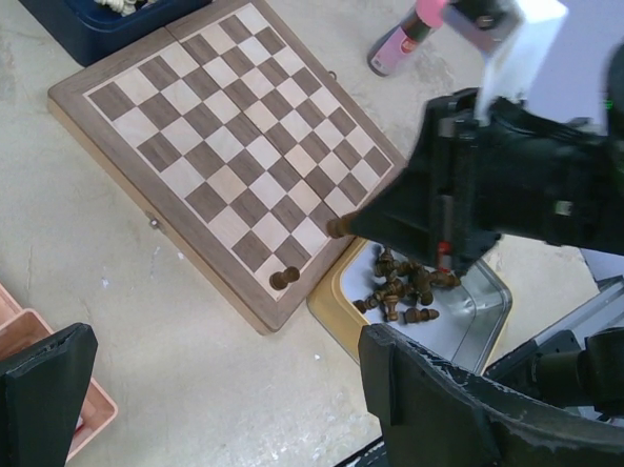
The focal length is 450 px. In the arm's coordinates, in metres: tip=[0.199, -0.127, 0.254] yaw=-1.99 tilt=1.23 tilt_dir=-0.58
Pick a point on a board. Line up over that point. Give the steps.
Board: at (220, 123)
Going straight down, the gripper lands at: (115, 389)
Gap right in the image ≈ 0.068 m
Gap up in the image ≈ 0.253 m
Image right, in the arm's axes = (cos(yaw), sin(yaw)) = (cos(-1.99), sin(-1.99)) = (-0.407, -0.913)
Image up, in the arm's axes = (-sin(yaw), cos(yaw)) = (0.913, -0.407)
Move = gap right × image right + gap up × image up = 0.068 × (-0.407, -0.913) + 0.253 × (0.913, -0.407) = (0.203, -0.165) m
New position = tip + move = (0.199, -0.127) + (0.203, -0.165) = (0.402, -0.292) m
Distance to move = √(0.203² + (-0.165)²) = 0.262 m
Lined up before moving (within 0.02 m)? 0.262 ≥ 0.02, so no
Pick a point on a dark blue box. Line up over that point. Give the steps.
Dark blue box: at (93, 32)
Going straight down, the gripper lands at: (115, 389)
Gap right in the image ≈ -0.059 m
Gap up in the image ≈ 0.290 m
Image right, in the arm's axes = (cos(yaw), sin(yaw)) = (cos(-1.99), sin(-1.99)) = (-0.407, -0.913)
Image up, in the arm's axes = (-sin(yaw), cos(yaw)) = (0.913, -0.407)
Move = gap right × image right + gap up × image up = -0.059 × (-0.407, -0.913) + 0.290 × (0.913, -0.407) = (0.289, -0.064) m
New position = tip + move = (0.199, -0.127) + (0.289, -0.064) = (0.488, -0.191) m
Distance to move = √(0.289² + (-0.064)²) = 0.296 m
Lined up before moving (within 0.02 m)? 0.296 ≥ 0.02, so no
